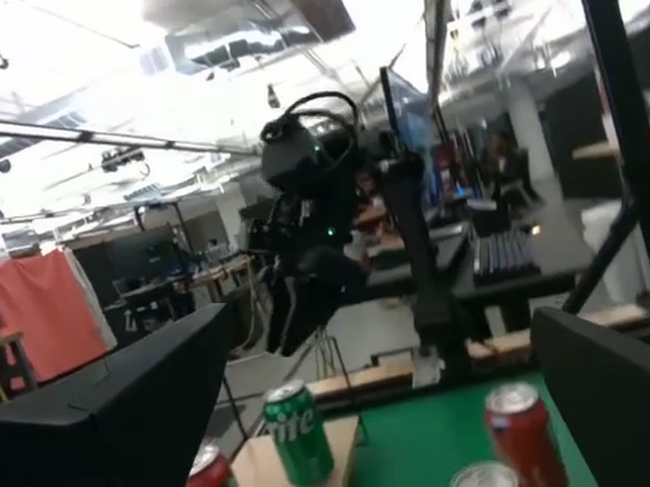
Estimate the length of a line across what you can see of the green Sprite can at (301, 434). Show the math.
Physical size ~ 6.6 cm
Opposite edges: (275, 445), (323, 425)
Size in pixels = sqrt((323 - 275)**2 + (445 - 425)**2) = 52 px
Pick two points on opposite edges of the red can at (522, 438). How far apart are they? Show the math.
Physical size ~ 5.6 cm
Opposite edges: (495, 447), (550, 431)
Size in pixels = sqrt((550 - 495)**2 + (447 - 431)**2) = 57 px
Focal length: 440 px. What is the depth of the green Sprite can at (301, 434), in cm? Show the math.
Depth = focal length * physical size / size in pixels = 440 * 6.6 / 52 = 55.8 cm
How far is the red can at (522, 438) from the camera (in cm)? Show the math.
Depth = focal length * physical size / size in pixels = 440 * 5.6 / 57 = 43.2 cm
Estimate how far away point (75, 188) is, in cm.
491.8
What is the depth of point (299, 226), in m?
0.463
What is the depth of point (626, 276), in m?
2.710
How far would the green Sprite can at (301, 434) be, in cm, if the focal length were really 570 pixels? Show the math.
Depth = focal length * physical size / size in pixels = 570 * 6.6 / 52 = 72.3 cm
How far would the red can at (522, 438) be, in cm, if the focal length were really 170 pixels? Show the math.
Depth = focal length * physical size / size in pixels = 170 * 5.6 / 57 = 16.7 cm
